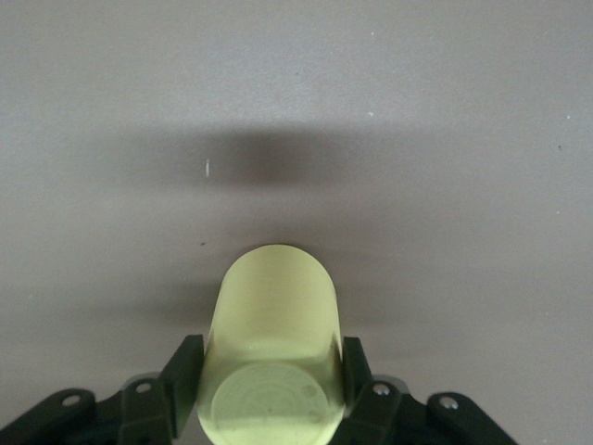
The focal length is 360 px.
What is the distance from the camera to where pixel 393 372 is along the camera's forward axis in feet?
0.752

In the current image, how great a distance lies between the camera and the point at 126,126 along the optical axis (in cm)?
18.9

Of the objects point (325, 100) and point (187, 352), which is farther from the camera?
point (325, 100)

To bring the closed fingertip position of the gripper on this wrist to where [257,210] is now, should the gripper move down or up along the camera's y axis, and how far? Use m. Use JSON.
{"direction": "up", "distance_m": 0.067}

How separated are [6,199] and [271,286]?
0.157 metres

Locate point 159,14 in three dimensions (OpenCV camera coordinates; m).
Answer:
(-0.069, -0.105, 0.177)

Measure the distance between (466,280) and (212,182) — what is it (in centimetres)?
16.1

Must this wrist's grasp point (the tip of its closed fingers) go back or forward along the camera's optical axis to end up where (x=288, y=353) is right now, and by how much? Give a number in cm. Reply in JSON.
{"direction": "back", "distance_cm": 3.9}

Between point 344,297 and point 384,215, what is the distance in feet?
0.178

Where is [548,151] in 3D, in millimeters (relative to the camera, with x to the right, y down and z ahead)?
(141, -41, 200)

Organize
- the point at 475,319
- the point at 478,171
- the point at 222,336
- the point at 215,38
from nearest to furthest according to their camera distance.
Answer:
the point at 222,336
the point at 215,38
the point at 478,171
the point at 475,319

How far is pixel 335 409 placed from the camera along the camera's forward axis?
128 mm

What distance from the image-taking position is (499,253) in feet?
0.699

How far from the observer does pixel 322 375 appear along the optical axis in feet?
0.413

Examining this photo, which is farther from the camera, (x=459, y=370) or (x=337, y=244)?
(x=459, y=370)

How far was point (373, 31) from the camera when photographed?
183 millimetres

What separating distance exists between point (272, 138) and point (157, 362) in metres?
0.154

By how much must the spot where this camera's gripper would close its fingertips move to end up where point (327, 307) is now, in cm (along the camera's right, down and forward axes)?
(2.4, -2.1, 0.1)

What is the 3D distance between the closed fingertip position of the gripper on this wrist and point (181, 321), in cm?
7.9

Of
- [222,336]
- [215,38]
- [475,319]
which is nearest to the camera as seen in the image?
[222,336]

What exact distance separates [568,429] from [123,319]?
304 mm

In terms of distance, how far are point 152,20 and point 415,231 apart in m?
0.179

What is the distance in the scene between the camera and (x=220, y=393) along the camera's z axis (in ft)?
0.411

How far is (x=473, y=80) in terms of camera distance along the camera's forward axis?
190mm

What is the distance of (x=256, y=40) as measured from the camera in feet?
0.596

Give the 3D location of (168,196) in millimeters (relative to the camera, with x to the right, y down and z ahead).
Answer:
(-72, -15, 198)

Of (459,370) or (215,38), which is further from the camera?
(459,370)
